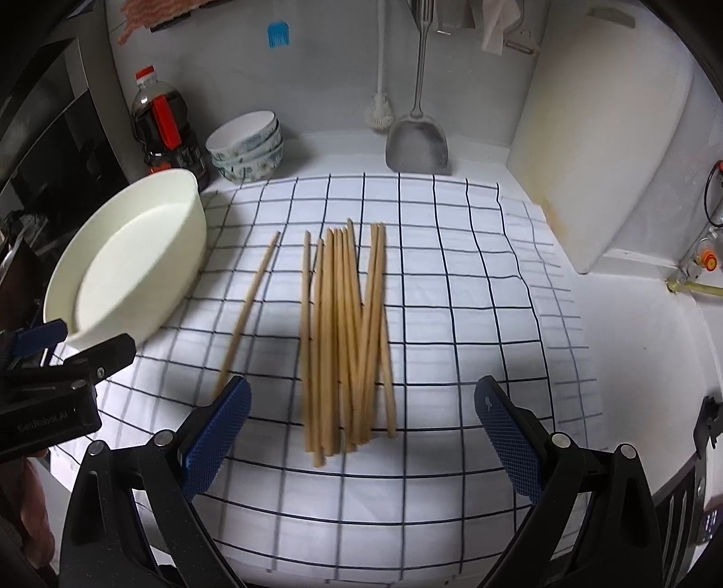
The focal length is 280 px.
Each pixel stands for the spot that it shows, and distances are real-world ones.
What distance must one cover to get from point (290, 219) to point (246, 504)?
31.7cm

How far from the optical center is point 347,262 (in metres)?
0.290

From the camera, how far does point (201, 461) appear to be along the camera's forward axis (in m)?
0.064

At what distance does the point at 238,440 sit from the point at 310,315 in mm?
134

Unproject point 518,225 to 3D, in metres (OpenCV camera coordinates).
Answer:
(0.210, -0.112, 0.322)

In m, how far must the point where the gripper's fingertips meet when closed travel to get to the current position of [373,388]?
0.095

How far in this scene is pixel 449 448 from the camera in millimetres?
193

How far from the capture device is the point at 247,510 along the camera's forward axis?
0.532 ft

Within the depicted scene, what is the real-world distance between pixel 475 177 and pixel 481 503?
1.477 ft

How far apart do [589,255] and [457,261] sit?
0.193 m

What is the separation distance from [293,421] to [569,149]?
458mm

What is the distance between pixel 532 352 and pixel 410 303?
13.3 cm

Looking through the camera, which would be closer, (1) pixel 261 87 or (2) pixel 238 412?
(2) pixel 238 412

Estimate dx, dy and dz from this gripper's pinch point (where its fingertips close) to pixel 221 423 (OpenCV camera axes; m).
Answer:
(-0.050, 0.003, -0.048)

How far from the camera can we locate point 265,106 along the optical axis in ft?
1.156

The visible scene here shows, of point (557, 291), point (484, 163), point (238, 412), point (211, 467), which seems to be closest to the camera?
point (211, 467)

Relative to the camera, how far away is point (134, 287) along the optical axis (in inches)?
7.27

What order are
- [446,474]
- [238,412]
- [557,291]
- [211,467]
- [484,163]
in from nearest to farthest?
1. [211,467]
2. [238,412]
3. [446,474]
4. [557,291]
5. [484,163]

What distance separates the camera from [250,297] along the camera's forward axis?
27.2cm

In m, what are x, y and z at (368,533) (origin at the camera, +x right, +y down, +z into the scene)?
(0.004, 0.166, 0.156)

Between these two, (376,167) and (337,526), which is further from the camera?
(376,167)

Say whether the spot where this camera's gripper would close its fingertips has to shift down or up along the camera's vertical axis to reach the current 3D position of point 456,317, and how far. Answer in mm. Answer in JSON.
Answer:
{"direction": "up", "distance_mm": 28}

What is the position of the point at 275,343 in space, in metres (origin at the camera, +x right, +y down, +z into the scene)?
(-0.080, 0.032, 0.246)

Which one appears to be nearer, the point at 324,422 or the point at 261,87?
the point at 324,422

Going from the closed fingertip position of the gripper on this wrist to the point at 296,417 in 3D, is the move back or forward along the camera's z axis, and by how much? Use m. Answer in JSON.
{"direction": "forward", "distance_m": 0.081}

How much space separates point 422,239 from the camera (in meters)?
0.313

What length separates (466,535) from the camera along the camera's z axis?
5.89 inches
